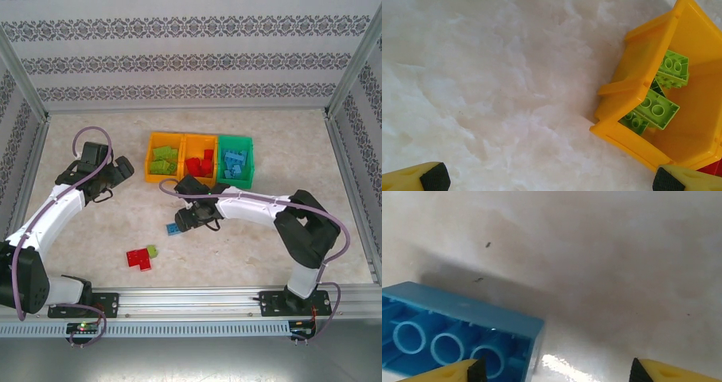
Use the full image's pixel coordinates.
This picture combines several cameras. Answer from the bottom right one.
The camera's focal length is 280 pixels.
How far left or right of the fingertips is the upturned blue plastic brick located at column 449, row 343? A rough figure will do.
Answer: Left 43 millimeters
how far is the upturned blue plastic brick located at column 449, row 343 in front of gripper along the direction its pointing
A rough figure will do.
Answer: Roughly 17 millimeters
